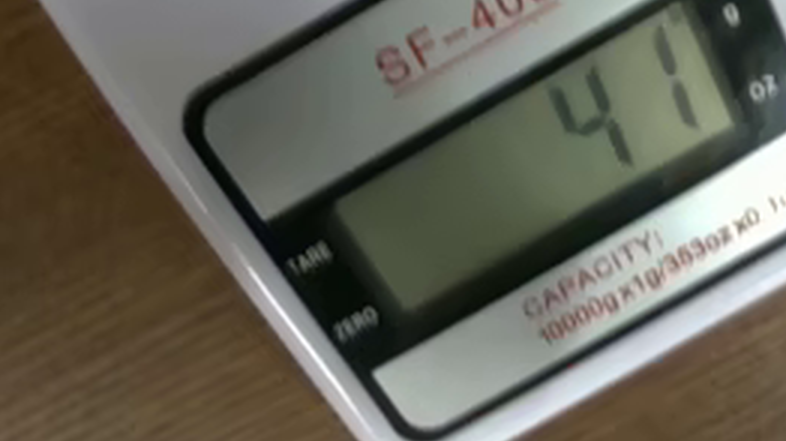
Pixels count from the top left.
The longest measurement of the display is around 4.9cm.
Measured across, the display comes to 1.7cm.
